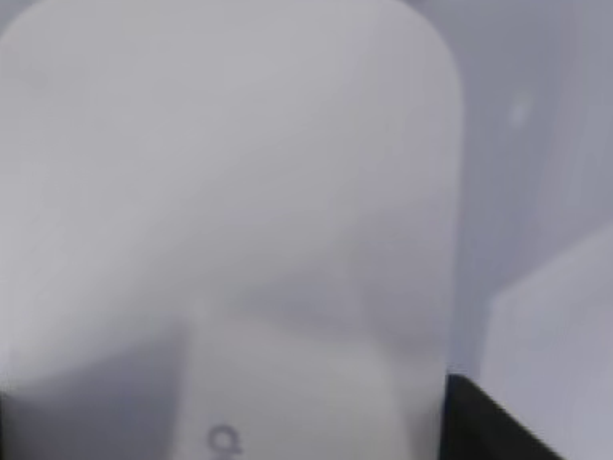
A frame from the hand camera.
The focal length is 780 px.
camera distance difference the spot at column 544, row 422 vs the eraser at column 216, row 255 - 6.4 cm
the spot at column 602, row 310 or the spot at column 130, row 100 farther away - the spot at column 602, row 310
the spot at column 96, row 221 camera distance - 9.7 cm
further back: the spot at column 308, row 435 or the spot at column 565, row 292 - the spot at column 565, row 292
